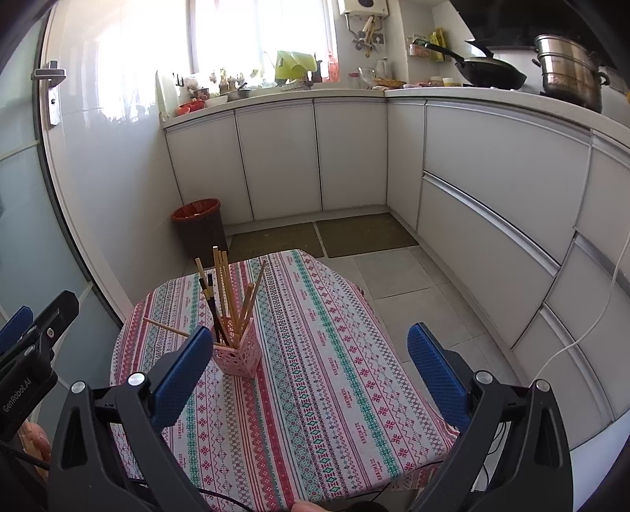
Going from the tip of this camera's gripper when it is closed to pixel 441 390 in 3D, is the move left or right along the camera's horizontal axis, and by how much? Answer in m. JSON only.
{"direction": "right", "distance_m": 0.049}

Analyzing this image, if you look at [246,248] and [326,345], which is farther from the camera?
[246,248]

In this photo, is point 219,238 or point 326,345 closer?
point 326,345

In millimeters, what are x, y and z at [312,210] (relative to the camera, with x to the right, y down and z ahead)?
(7, -291, 1401)

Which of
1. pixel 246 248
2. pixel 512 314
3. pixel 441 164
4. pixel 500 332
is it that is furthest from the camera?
pixel 246 248

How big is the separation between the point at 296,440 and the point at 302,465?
0.152ft

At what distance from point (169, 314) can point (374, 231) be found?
3.612ft

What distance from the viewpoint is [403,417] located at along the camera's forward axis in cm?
31.9

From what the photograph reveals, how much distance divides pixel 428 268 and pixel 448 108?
0.70m

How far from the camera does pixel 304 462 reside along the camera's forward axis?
276 millimetres

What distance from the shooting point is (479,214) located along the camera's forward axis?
25.23 inches

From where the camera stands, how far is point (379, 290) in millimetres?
948

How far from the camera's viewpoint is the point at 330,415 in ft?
1.12

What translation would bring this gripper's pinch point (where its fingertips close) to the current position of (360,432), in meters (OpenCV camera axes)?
(0.079, 0.237, 0.181)

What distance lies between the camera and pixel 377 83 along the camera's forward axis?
1160 mm

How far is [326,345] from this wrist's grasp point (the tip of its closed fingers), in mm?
363

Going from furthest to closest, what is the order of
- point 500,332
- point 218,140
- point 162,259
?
point 218,140 > point 162,259 > point 500,332

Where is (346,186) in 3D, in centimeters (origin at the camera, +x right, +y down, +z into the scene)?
(20.3, -42.1, 133.4)

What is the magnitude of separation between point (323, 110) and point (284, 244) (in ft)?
2.43

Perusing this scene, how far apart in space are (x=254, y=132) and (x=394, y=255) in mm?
933

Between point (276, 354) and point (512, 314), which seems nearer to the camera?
point (276, 354)

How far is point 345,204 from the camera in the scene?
1.40 metres

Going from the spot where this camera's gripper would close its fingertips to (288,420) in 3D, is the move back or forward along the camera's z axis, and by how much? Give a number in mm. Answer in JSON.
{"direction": "forward", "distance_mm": 211}

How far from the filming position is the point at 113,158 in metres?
0.59

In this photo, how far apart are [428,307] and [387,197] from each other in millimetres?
790

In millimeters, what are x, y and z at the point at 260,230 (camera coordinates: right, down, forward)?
(-304, -182, 1425)

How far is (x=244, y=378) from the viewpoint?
1.354 feet
